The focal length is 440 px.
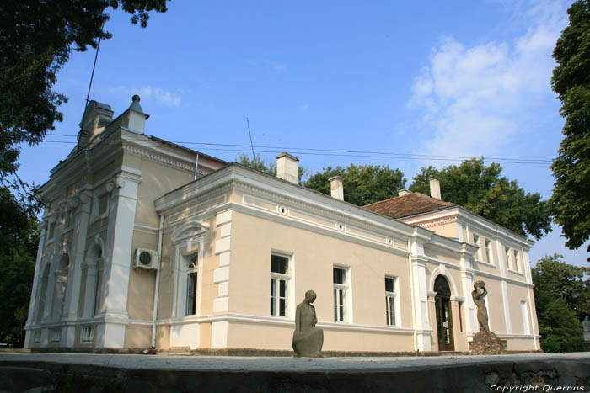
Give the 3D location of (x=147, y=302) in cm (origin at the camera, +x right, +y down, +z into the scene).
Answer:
(-457, 328, 1372)

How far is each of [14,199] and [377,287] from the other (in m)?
11.5

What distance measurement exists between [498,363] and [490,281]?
21481mm

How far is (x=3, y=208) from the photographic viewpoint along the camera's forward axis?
1055cm

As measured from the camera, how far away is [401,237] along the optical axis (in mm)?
17594

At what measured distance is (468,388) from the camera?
13.6ft

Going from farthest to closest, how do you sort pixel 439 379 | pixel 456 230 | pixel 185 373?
pixel 456 230
pixel 439 379
pixel 185 373

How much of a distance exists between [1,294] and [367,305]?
2314cm

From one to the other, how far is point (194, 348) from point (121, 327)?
2524 mm

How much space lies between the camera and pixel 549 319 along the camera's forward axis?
1390 inches

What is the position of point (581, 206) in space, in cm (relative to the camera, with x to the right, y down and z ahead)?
(984, 35, 1522)

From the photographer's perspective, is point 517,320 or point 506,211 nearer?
point 517,320

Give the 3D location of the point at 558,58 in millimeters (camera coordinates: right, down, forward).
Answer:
(10297, -5404, 17359)

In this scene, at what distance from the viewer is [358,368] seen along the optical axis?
11.9 feet

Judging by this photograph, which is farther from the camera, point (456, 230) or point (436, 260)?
point (456, 230)

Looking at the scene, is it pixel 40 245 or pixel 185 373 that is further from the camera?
pixel 40 245

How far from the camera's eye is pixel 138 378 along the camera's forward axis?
321 centimetres

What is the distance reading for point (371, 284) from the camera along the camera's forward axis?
15.7 meters

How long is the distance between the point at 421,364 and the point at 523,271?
28199mm

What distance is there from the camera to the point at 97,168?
1595 centimetres

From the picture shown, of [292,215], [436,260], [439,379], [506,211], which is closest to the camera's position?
[439,379]

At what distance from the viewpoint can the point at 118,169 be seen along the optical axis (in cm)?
1438

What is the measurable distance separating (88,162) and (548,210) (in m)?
16.9
